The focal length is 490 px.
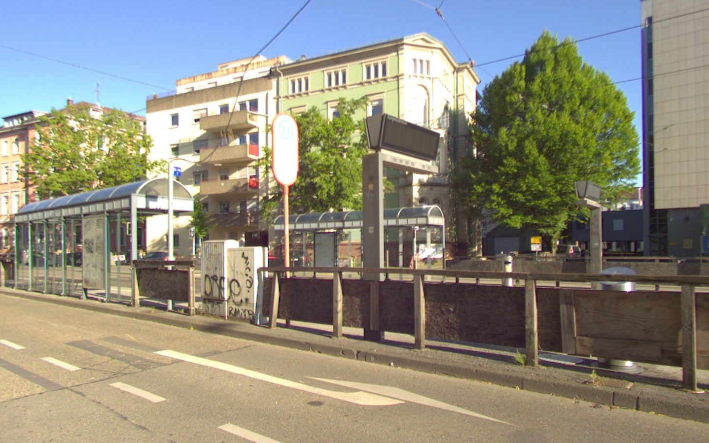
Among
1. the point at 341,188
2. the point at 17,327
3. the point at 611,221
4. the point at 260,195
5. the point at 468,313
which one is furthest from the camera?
the point at 611,221

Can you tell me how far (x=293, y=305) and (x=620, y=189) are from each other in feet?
101

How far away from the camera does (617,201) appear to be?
112ft

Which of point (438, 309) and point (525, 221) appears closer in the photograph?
point (438, 309)

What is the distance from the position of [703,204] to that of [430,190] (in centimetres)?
1578

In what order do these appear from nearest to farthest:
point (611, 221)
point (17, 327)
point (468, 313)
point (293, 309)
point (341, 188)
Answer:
point (468, 313) < point (293, 309) < point (17, 327) < point (341, 188) < point (611, 221)

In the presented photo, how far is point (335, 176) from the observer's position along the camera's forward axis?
30.3 metres

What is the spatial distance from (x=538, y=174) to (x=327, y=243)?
13.8 meters

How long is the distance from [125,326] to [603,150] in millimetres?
29434

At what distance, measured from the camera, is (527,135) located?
30676 mm

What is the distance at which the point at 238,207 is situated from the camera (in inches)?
1659

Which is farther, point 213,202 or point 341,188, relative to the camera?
point 213,202

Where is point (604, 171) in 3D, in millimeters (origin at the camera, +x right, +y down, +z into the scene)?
(16267, -3164, 33094)

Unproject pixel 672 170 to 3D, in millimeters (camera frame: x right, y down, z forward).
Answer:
(21338, -3293, 34323)

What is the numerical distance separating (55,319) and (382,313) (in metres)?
7.68

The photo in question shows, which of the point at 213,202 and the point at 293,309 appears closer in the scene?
the point at 293,309

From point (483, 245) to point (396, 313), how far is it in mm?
46771

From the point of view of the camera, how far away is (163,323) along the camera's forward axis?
927cm

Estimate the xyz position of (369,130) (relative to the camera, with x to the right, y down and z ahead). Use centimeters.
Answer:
(20, -129, 723)

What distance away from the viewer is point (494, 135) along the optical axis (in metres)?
34.8

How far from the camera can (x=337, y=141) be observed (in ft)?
108

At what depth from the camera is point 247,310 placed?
8.56 meters

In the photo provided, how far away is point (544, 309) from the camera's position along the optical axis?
5.47 meters
